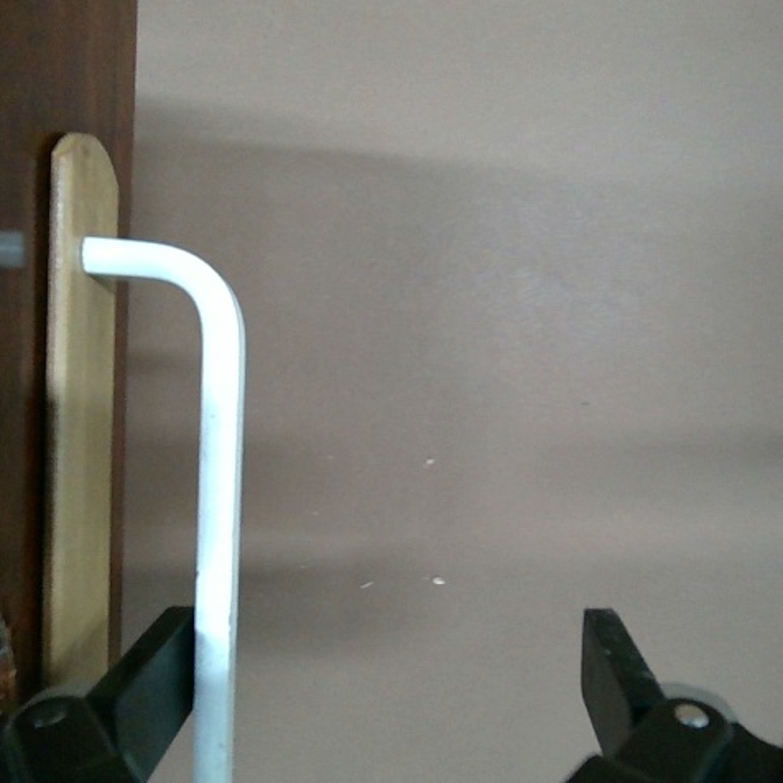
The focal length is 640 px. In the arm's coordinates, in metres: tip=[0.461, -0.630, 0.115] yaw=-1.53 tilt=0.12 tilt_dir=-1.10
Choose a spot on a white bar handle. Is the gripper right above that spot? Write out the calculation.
White bar handle: pixel (216, 494)
Spot straight below the gripper: (382, 528)
Offset right in the picture ~ -0.037 m
Offset up in the picture ~ 0.046 m
Picture right, in the arm's axes = (cos(yaw), sin(yaw)) = (cos(-1.53), sin(-1.53)) = (0.041, -0.999)
Picture up, in the arm's axes = (-sin(yaw), cos(yaw)) = (0.999, 0.041)
Move = offset right * picture right + offset up * picture up = -0.037 * (0.041, -0.999) + 0.046 * (0.999, 0.041) = (0.044, 0.039) m
New position = tip + move = (0.461, -0.630) + (0.044, 0.039) = (0.505, -0.591) m
Distance to move = sqrt(0.044**2 + 0.039**2) = 0.059 m
Lined up (within 0.02 m)? 0.059 >= 0.02, so no
